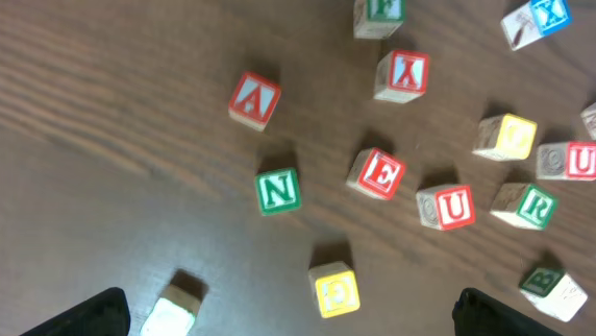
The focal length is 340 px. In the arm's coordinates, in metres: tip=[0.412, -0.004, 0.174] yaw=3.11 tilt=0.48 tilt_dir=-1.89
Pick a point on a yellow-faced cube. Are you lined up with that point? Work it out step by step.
Yellow-faced cube: pixel (331, 277)
Spot straight below the gripper: (254, 229)
Error right in the picture ≈ 0.057 m
Error up in the picture ≈ -0.032 m
Picture right, in the arm's axes = (cos(yaw), sin(yaw)) = (cos(3.11), sin(3.11)) = (-1.000, 0.032)
Picture up, in the arm's axes = (-sin(yaw), cos(yaw)) = (-0.032, -1.000)
Move = error right · picture right + error up · picture up = 0.057 · (-1.000, 0.032) + (-0.032) · (-0.032, -1.000) = (-0.056, 0.034) m
New position = tip + move = (0.412, -0.004) + (-0.056, 0.034) = (0.356, 0.030) m
Distance to move = √((-0.056)² + 0.034²) = 0.066 m
Lined up (within 0.02 m)? 0.066 ≥ 0.02, so no
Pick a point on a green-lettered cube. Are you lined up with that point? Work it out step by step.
Green-lettered cube: pixel (278, 191)
Spot straight below the gripper: (254, 229)
Error right in the picture ≈ 0.016 m
Error up in the picture ≈ 0.031 m
Picture right, in the arm's axes = (cos(yaw), sin(yaw)) = (cos(3.11), sin(3.11)) = (-1.000, 0.032)
Picture up, in the arm's axes = (-sin(yaw), cos(yaw)) = (-0.032, -1.000)
Move = error right · picture right + error up · picture up = 0.016 · (-1.000, 0.032) + 0.031 · (-0.032, -1.000) = (-0.017, -0.030) m
New position = tip + move = (0.412, -0.004) + (-0.017, -0.030) = (0.395, -0.034) m
Distance to move = √((-0.017)² + (-0.030)²) = 0.034 m
Lined up (within 0.02 m)? 0.034 ≥ 0.02, so no
